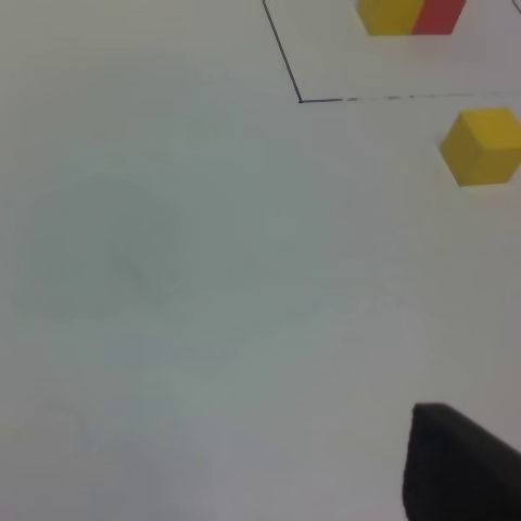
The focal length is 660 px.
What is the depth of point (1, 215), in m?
0.46
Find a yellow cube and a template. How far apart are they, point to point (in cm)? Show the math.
Yellow cube: at (480, 145), depth ~ 46.4 cm
Template: at (347, 71), depth ~ 55.9 cm
Offset across the image ~ 10.3 cm
Depth offset = 55.9 - 46.4 = 9.5 cm
Straight-line distance = sqrt(offset across the image**2 + depth offset**2) = sqrt(10.3**2 + 9.5**2) = 14.0 cm
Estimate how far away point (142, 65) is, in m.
0.56
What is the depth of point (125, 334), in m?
0.41
